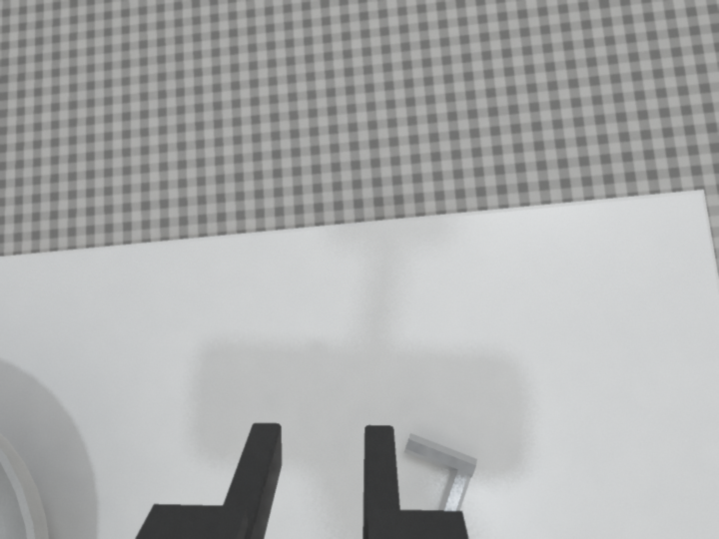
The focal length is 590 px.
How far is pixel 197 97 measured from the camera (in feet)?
4.010

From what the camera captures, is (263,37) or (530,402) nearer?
(530,402)

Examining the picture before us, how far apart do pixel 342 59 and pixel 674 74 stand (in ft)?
2.103

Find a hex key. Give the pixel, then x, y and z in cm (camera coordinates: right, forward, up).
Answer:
(447, 461), at (3.6, 23.9, -7.8)

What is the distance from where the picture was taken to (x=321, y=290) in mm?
263

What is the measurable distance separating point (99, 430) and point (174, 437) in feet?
0.115

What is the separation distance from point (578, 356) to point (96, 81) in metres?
1.275

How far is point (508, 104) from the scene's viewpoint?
1148 millimetres

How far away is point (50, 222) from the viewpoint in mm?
1215

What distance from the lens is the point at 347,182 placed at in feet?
3.804

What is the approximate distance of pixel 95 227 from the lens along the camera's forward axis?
3.946ft

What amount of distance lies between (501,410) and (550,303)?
5.0cm

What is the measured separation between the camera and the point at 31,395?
0.270 metres

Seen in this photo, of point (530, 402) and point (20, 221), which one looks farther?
point (20, 221)

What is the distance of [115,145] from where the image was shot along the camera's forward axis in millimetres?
1226

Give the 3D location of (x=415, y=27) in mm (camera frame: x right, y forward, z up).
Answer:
(114, 1193, 489)

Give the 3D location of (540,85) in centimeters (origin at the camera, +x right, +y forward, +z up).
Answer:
(35.2, 114.7, 35.8)

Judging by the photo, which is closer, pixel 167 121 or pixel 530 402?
pixel 530 402
